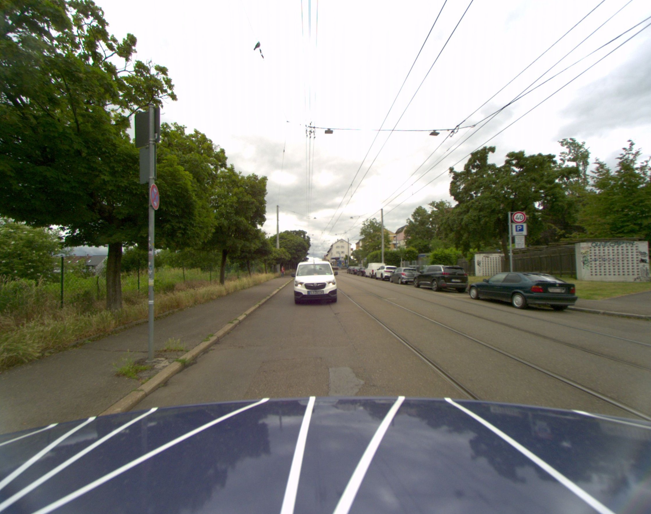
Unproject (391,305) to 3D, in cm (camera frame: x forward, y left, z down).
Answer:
(1213, -295, 221)

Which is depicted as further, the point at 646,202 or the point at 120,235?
the point at 646,202

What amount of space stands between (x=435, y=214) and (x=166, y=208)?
256 ft

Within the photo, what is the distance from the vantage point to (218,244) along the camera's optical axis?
13152mm

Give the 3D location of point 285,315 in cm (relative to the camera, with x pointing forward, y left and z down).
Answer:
(917, 144, 205)

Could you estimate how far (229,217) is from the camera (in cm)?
1136

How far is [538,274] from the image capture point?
71.9 feet

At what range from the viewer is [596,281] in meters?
17.8

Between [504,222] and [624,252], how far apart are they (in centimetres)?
670

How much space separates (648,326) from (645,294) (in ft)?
20.9

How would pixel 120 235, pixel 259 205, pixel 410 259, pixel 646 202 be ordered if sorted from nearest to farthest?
pixel 120 235
pixel 259 205
pixel 646 202
pixel 410 259

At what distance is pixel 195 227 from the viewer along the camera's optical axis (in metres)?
6.88

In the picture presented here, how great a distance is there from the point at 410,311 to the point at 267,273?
2197cm

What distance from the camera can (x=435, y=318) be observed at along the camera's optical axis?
29.8ft

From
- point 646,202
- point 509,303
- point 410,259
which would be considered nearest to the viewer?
point 509,303

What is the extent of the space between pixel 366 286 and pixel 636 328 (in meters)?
15.4

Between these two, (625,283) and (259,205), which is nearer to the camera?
(259,205)

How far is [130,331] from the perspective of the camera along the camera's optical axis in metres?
6.15

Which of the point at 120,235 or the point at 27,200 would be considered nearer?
the point at 27,200

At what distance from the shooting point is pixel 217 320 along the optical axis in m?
7.97

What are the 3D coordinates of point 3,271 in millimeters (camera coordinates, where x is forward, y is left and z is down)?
(12382, 16134, 737)

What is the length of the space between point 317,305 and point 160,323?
18.6 feet

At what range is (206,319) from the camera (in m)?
8.10
